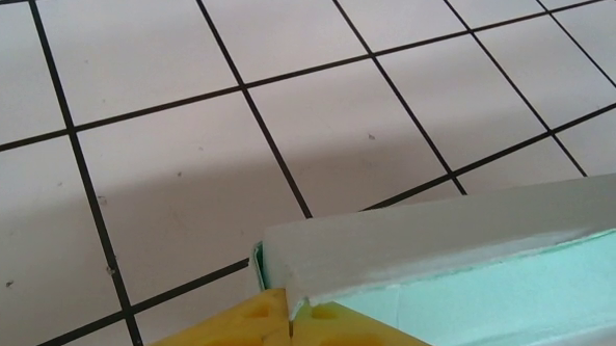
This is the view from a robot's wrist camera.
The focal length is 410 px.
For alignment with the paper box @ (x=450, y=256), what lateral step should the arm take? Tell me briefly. Around 36 mm right.
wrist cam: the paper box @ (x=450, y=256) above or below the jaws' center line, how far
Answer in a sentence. Jog 14 mm up.
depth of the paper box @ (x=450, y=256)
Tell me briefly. 90 mm.
